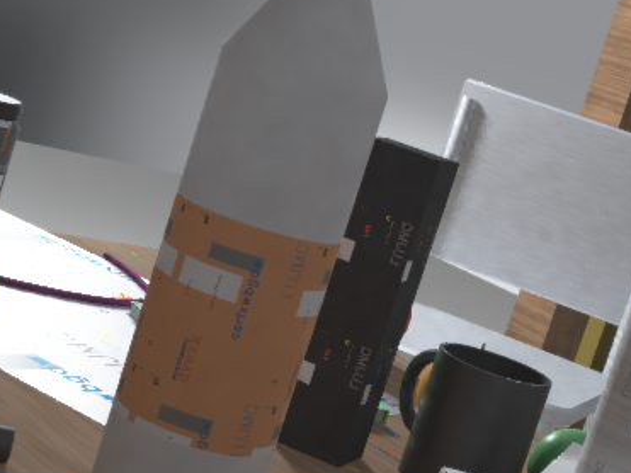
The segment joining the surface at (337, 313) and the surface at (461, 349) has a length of 10.5 cm.
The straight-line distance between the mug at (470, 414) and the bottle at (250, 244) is 26.0 cm.
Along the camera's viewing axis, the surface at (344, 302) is 96.4 cm out.
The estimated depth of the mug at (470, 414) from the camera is 96.4 cm.
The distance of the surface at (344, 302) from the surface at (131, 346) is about 19.6 cm.
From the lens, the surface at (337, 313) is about 96.6 cm away.
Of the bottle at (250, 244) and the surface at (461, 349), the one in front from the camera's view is the bottle at (250, 244).
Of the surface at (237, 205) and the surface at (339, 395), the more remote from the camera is the surface at (339, 395).
